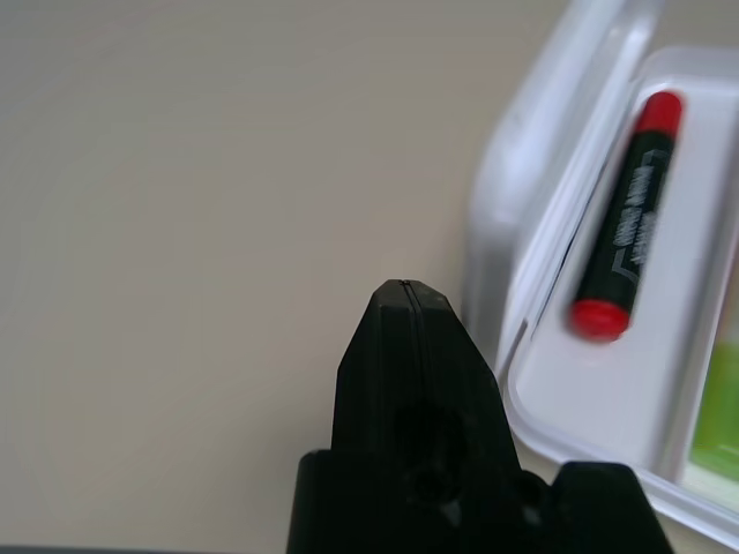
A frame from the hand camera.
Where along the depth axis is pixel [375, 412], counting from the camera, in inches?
around 2.7 in
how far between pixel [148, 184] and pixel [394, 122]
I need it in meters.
around 0.149 m
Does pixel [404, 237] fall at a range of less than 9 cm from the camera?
no
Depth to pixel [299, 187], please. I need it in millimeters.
around 234 mm
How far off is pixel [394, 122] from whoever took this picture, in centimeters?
around 24.2 cm
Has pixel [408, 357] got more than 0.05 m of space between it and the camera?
yes
